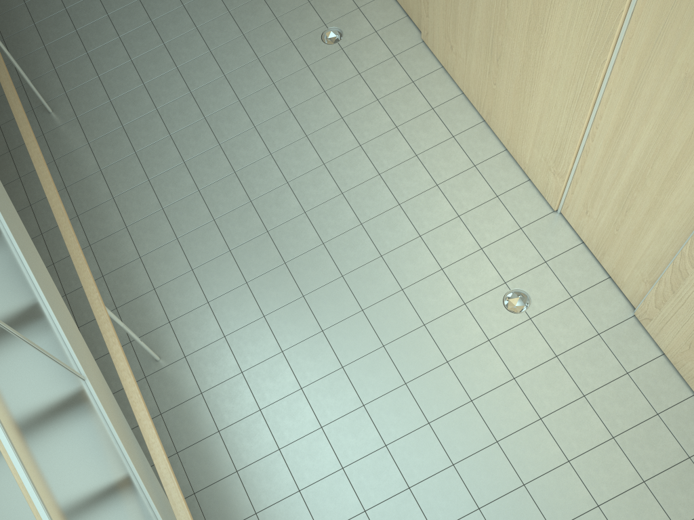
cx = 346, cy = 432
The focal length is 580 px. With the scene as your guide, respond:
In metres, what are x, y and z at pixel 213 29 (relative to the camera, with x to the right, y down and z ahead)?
(-1.18, -3.55, 5.07)

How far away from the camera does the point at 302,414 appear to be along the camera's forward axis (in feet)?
13.0

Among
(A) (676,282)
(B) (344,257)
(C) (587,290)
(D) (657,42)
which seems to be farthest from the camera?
(B) (344,257)

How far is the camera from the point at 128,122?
4.89 metres

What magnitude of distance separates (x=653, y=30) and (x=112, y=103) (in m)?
4.25

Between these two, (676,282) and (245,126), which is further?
(245,126)

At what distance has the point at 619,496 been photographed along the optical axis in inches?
140

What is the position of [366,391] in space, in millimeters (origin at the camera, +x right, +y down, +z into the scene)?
(137, -278, 3945)

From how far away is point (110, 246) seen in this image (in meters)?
4.55

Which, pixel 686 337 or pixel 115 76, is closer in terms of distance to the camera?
pixel 686 337

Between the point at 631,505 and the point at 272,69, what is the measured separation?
445cm

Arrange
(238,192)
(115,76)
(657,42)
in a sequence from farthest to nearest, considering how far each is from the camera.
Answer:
(115,76)
(238,192)
(657,42)

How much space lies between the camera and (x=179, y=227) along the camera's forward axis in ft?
14.8

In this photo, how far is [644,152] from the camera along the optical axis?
10.2 ft

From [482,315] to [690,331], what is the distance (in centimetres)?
126

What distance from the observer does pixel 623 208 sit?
3.49m

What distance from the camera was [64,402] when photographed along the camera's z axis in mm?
2563

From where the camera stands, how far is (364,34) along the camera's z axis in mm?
4849

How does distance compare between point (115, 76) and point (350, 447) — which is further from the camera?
point (115, 76)

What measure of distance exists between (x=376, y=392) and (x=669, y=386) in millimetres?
1887

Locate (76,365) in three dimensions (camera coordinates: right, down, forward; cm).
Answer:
(-137, -34, 292)

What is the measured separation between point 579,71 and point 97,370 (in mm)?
3148

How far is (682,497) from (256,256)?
11.0 ft
